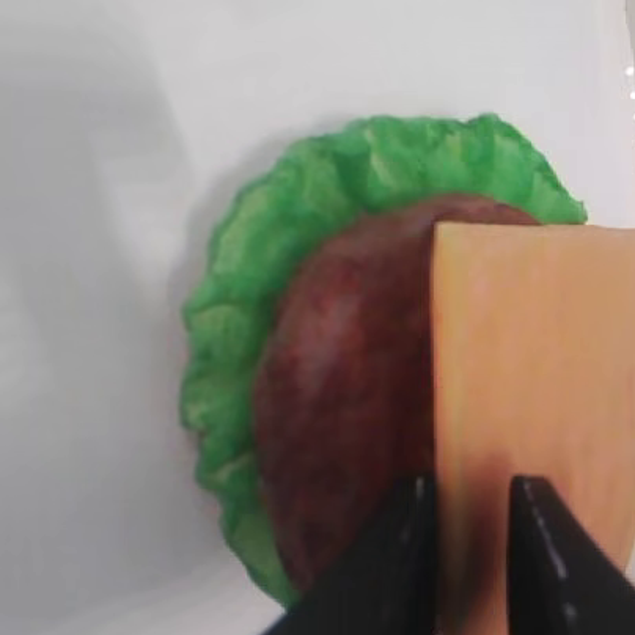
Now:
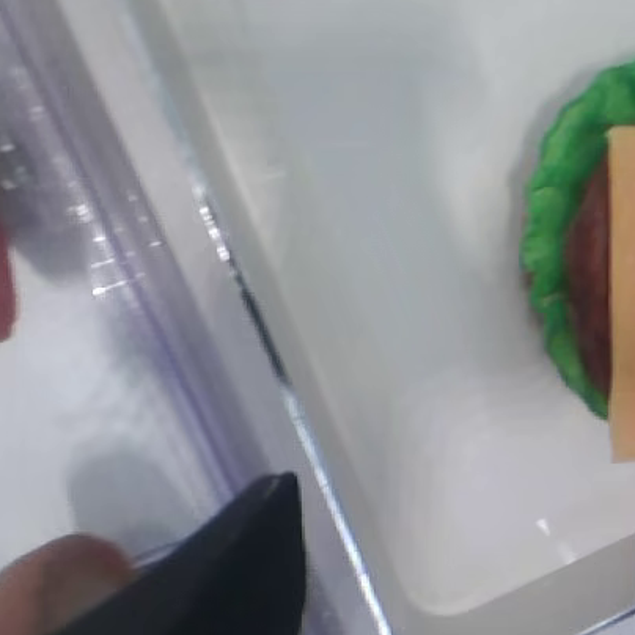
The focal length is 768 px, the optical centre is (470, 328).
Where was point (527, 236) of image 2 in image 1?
[192, 377]
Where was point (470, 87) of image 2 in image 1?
[92, 151]
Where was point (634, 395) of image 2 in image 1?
hidden
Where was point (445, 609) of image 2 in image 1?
out of view
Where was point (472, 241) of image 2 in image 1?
[105, 381]
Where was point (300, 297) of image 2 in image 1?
out of view
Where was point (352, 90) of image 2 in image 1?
out of view
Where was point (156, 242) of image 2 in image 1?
out of view
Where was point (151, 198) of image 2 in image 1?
out of view
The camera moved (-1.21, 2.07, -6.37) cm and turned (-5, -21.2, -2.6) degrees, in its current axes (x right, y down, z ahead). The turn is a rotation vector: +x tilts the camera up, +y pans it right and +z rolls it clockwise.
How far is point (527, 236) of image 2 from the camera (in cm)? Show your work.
Match in image 1: (192, 377)
Lens distortion: small
Corrected for the turn = (192, 377) rotated by (5, 21.2, 2.6) degrees = (487, 303)
Shift in y = 303 - 236 = 67 px
Pixels from centre = 303 - 328 = -25 px
Depth = (focal length × move down - pixels from centre × move ahead) / shift = (768 × 2.07 - (-25) × (-6.37)) / 67 = (1589.76 - 159.25) / 67 = 1430.51 / 67 = 21.4 cm
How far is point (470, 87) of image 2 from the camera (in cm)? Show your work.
Match in image 1: (92, 151)
Lens distortion: small
Corrected for the turn = (92, 151) rotated by (5, 21.2, 2.6) degrees = (407, 90)
Shift in x = 407 - 470 = -63 px
Pixels from centre = 407 - 470 = -63 px
Depth = (focal length × move right - pixels from centre × move ahead) / shift = (768 × (-1.21) - (-63) × (-6.37)) / (-63) = (-929.28 - 401.31) / (-63) = -1330.59 / (-63) = 21.1 cm
